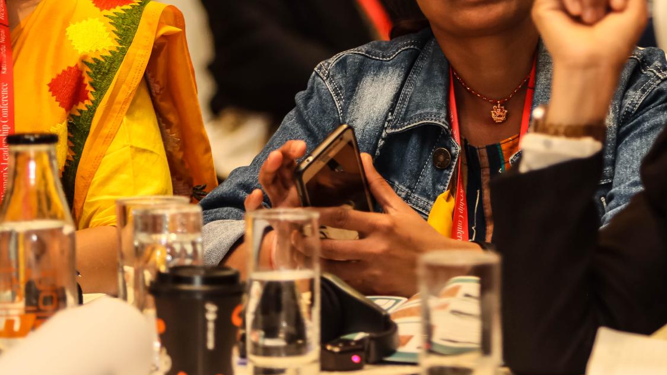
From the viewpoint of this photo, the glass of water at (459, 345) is 1.35 metres away.
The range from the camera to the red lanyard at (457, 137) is 2.09 metres.
